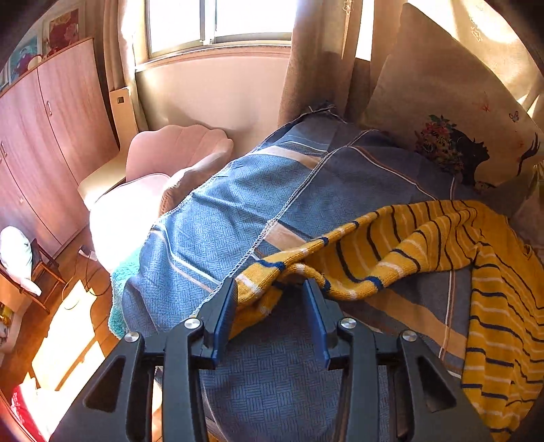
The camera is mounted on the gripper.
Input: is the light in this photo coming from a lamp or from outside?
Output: outside, through the window
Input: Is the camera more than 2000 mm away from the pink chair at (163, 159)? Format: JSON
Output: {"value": false}
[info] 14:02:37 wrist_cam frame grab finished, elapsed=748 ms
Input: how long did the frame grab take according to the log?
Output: the frame grab took 748 ms.
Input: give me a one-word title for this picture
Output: stripes
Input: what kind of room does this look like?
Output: a bedroom
